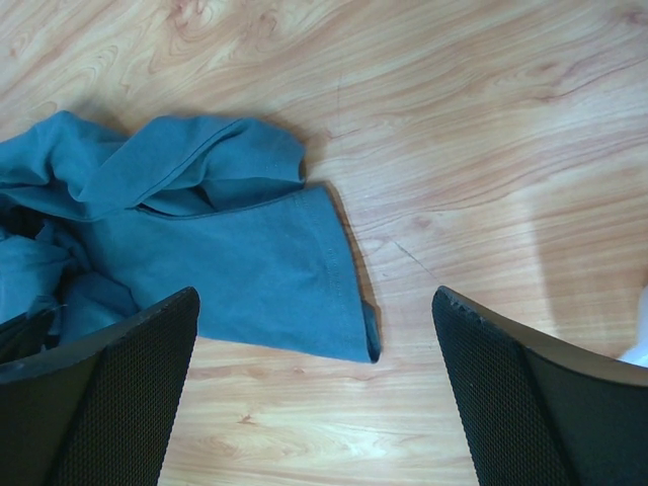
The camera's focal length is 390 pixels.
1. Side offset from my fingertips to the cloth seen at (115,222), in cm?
Left: 18.6 centimeters.
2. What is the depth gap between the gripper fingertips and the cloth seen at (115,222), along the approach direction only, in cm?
16.4 centimeters.
